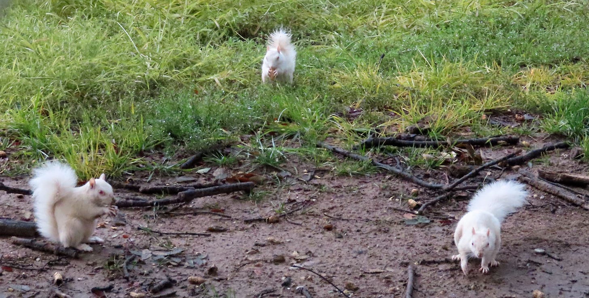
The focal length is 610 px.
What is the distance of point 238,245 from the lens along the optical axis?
3398 mm

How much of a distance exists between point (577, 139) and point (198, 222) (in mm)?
2935

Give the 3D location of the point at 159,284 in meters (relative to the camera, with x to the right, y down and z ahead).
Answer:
(-0.65, 0.65, 2.93)

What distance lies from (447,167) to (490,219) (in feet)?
4.39

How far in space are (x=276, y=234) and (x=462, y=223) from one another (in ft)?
3.49

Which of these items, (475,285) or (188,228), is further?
(188,228)

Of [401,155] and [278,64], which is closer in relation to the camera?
[401,155]

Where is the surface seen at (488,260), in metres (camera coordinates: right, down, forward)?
(0.96, 0.55, 3.00)

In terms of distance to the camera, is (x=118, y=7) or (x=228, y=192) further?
(x=118, y=7)

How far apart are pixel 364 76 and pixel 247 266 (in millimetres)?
3065

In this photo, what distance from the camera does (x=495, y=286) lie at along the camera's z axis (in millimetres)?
2920

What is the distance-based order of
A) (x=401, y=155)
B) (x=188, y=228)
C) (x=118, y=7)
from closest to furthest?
(x=188, y=228) < (x=401, y=155) < (x=118, y=7)

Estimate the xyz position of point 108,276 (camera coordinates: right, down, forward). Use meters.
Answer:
(-0.92, 0.63, 2.99)

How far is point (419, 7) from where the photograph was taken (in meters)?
7.94

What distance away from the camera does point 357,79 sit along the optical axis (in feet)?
19.0

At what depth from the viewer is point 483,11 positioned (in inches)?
296

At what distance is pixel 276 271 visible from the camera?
312cm

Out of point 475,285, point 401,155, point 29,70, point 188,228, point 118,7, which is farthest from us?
point 118,7

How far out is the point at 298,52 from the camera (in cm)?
696

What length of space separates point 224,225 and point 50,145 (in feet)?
5.34

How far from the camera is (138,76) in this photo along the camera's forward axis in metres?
5.73

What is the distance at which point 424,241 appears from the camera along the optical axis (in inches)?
134

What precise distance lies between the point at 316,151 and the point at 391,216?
0.97m
